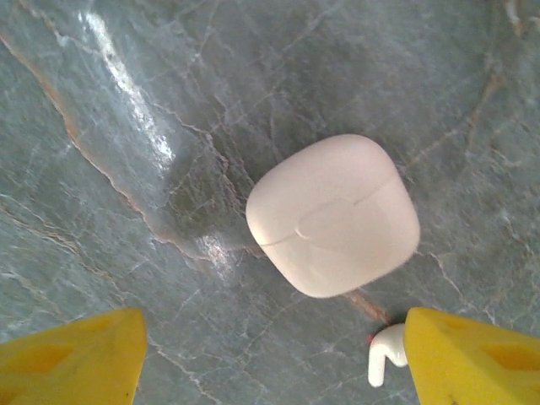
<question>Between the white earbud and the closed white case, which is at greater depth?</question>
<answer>The white earbud.</answer>
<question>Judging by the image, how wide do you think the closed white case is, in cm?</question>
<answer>4.3 centimetres.</answer>
